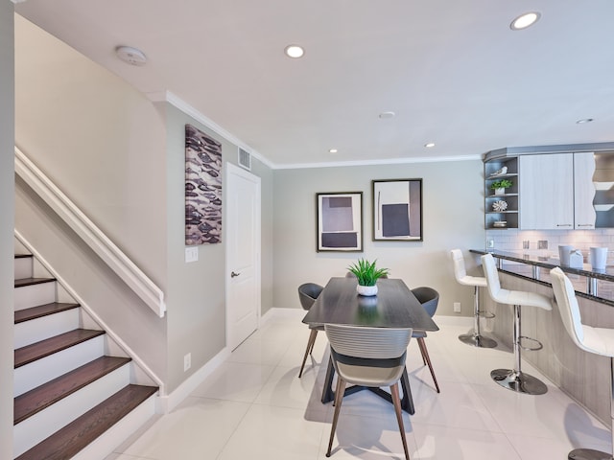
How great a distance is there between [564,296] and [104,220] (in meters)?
3.29

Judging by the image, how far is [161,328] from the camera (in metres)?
2.16

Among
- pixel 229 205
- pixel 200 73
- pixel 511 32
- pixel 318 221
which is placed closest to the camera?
pixel 511 32

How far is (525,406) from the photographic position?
7.19 ft

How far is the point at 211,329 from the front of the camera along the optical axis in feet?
9.11

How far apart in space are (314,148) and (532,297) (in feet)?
9.14

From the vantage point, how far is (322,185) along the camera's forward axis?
439 cm

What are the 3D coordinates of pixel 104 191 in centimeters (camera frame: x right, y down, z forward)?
(-164, -31, 224)

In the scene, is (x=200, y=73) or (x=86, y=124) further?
(x=86, y=124)

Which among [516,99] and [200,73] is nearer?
[200,73]

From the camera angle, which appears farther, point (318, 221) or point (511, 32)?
point (318, 221)

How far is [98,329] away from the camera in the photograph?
89.6 inches

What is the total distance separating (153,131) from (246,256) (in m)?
1.82

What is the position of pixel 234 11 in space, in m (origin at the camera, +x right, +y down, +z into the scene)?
(-0.35, -1.05, 1.33)

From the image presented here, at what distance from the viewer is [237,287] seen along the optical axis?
10.9 feet

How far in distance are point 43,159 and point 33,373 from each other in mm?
1673

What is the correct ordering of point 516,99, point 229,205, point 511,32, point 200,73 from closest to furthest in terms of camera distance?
point 511,32, point 200,73, point 516,99, point 229,205

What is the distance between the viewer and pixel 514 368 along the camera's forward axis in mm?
2557

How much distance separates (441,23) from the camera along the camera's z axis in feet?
4.62

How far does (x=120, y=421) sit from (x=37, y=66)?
289 centimetres

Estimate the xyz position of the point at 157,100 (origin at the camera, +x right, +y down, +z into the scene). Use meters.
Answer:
(-1.16, -1.01, 2.15)

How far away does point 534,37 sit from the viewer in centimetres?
151

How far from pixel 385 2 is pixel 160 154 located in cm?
180
